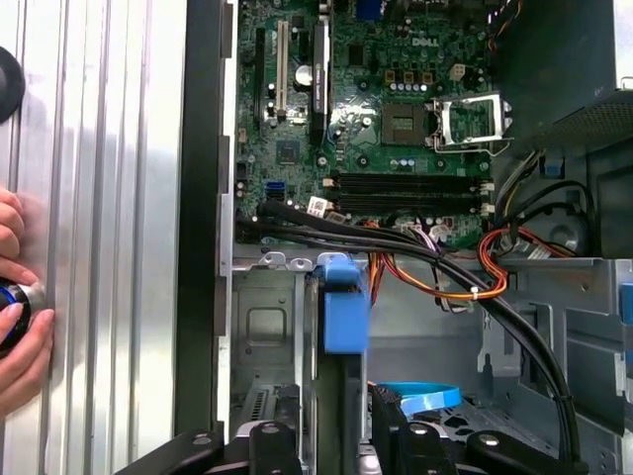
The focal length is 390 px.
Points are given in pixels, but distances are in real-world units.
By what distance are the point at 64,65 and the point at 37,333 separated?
25.5 centimetres

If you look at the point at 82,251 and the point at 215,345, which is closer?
the point at 215,345

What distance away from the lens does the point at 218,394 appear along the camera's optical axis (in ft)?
0.673

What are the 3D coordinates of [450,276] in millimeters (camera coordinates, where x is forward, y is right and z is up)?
(306, 105, -27)

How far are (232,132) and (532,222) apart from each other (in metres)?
0.313

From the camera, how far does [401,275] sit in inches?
11.81

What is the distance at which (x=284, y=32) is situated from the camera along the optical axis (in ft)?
1.195

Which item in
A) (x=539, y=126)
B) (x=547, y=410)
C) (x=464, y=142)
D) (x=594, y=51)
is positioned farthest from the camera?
(x=464, y=142)

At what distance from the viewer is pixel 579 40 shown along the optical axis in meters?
0.271

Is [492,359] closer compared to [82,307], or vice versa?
[492,359]

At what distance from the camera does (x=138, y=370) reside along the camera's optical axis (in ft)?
1.199

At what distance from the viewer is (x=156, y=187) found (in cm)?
37.5

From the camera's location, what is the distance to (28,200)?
0.368 metres

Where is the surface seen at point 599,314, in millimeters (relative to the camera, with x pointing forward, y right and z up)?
(240, 176, -45)

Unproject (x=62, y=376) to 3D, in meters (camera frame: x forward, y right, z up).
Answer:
(0.361, -0.237, -0.126)

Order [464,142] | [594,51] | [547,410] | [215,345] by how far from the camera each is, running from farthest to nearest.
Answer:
1. [464,142]
2. [547,410]
3. [594,51]
4. [215,345]

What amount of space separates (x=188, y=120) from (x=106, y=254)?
0.736 feet

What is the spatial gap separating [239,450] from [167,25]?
410mm

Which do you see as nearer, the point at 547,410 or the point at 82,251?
the point at 547,410

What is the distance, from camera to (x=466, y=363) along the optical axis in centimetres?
38.2

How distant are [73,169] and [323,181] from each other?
0.242 meters

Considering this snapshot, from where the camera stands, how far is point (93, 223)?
371 mm

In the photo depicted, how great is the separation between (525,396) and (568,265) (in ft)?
0.411
